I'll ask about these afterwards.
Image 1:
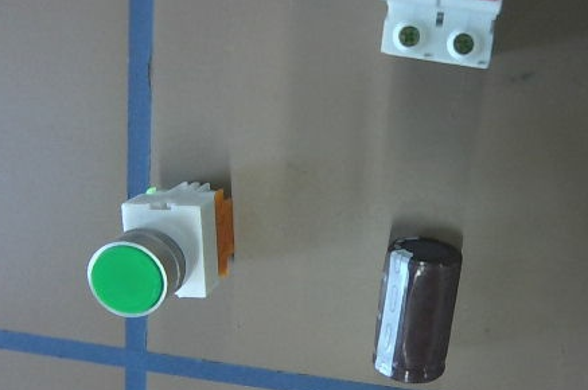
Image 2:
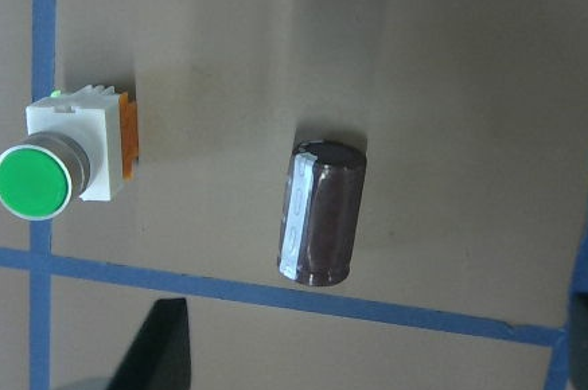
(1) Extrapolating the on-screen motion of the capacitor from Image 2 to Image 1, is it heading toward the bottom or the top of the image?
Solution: the bottom
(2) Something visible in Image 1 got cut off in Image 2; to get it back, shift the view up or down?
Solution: up
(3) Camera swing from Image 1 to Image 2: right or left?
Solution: right
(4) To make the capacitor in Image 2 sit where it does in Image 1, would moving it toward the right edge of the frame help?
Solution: yes
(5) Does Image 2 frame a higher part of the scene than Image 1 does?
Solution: no
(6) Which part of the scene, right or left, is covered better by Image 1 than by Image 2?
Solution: left
